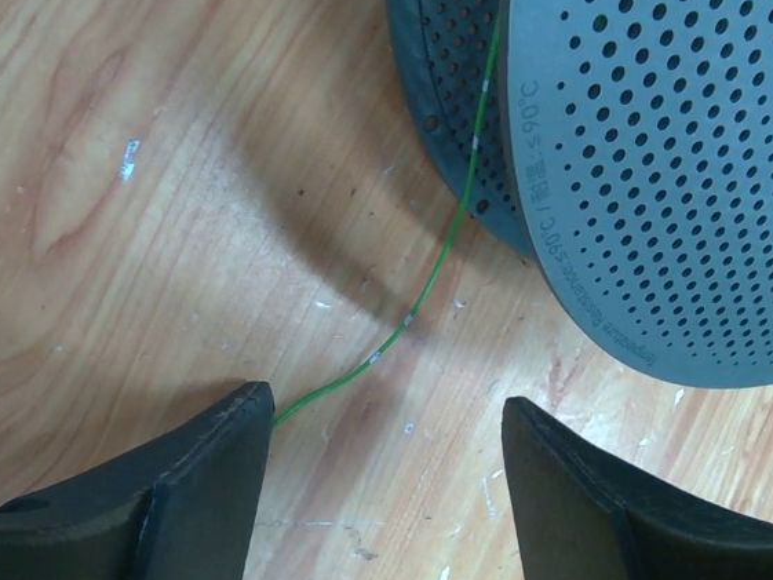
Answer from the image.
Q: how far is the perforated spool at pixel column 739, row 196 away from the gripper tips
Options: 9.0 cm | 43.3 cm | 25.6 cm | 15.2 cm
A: 9.0 cm
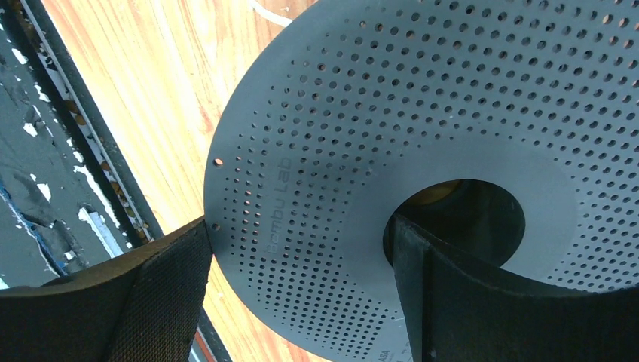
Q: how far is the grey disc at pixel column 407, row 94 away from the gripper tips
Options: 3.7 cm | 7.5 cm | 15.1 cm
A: 7.5 cm
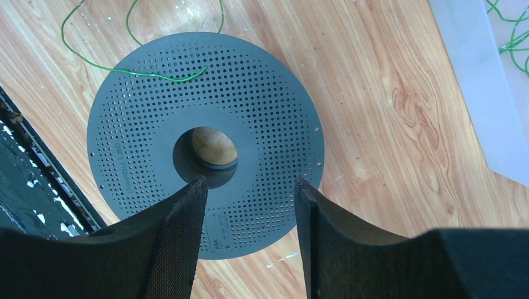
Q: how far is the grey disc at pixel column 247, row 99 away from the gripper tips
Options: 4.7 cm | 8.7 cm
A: 8.7 cm
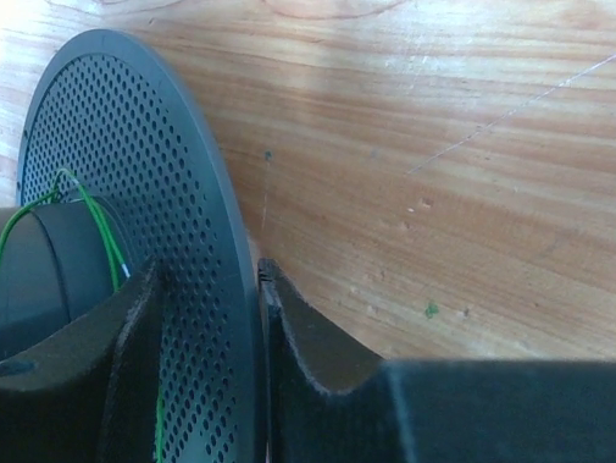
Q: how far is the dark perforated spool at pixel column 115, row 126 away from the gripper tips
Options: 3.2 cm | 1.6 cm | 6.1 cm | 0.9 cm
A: 6.1 cm
